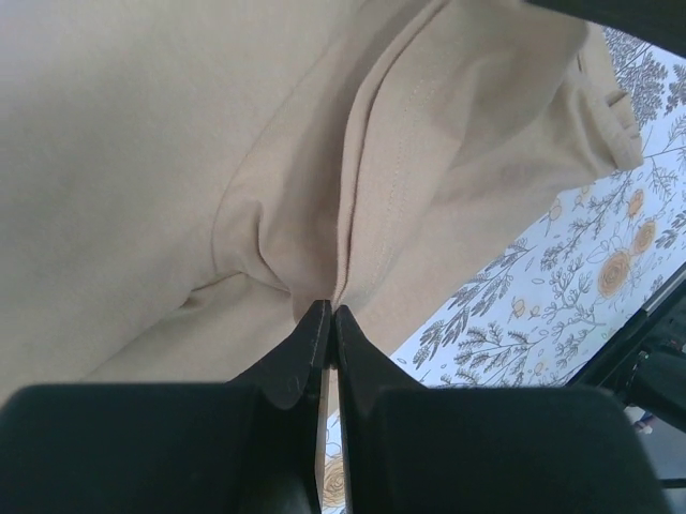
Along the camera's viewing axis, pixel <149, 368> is 170 millimetres out.
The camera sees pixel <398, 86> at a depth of 161 millimetres.
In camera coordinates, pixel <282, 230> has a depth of 167 millimetres.
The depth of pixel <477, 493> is 28 millimetres.
